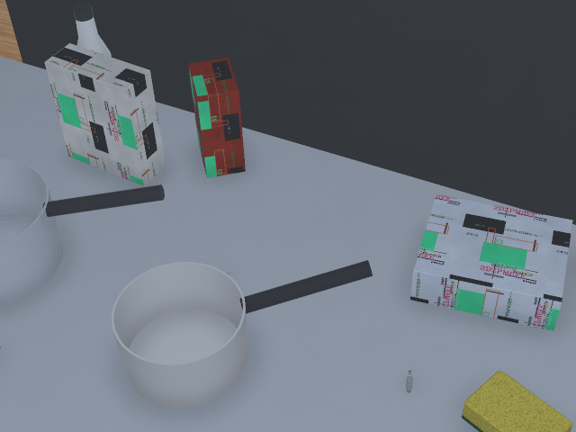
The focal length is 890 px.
Question: Does the box at (x=218, y=117) sit beyond the 3 ft mark from the camera?
Answer: Yes.

Question: Find the depth of the pot at (x=196, y=327). Round it.
Answer: About 4 ft.

Question: How far apart, point to point, are the pot at (x=196, y=327) and the box at (x=218, y=117)? Round it.
Answer: About 1 ft.

Question: Which object lies further away from the lens, point (x=325, y=61) or point (x=17, y=266)?
Answer: Point (x=325, y=61).

Question: I need to know if point (x=141, y=153) is closer than 10 ft to the camera.
Answer: Yes.

